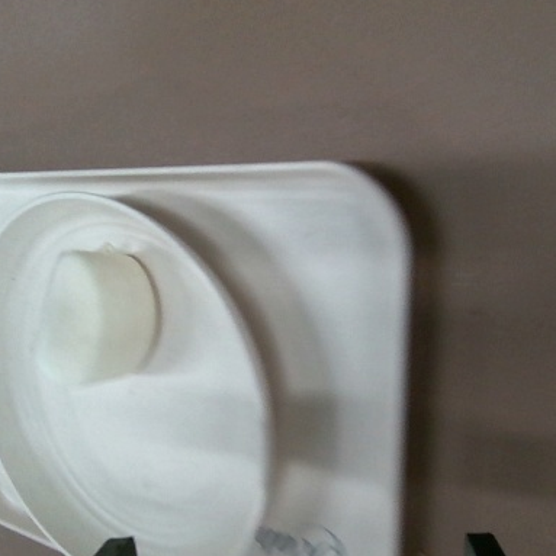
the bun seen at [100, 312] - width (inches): 2.0
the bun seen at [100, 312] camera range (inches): 9.6
